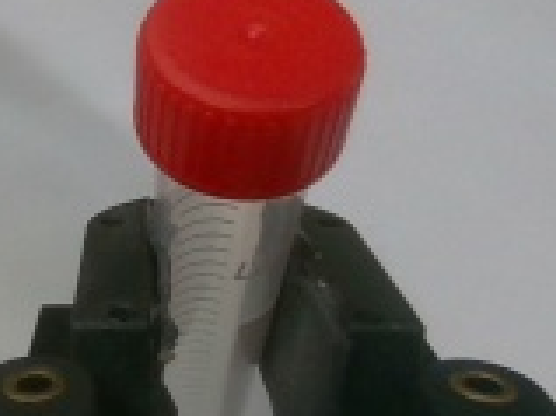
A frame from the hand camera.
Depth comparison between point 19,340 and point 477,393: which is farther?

point 19,340

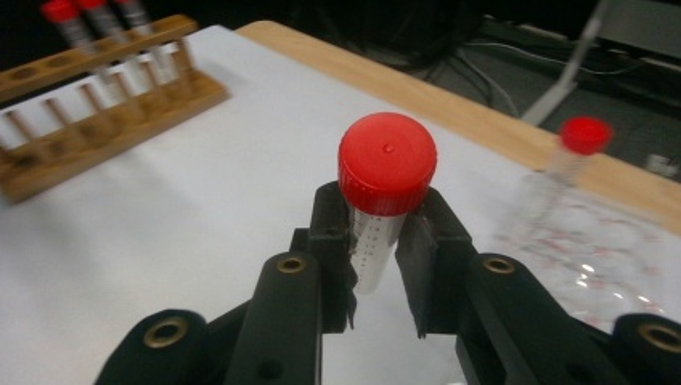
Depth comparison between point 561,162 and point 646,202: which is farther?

point 646,202

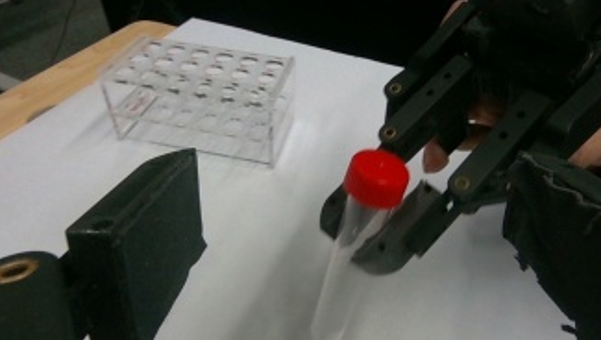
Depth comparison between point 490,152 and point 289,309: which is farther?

point 289,309

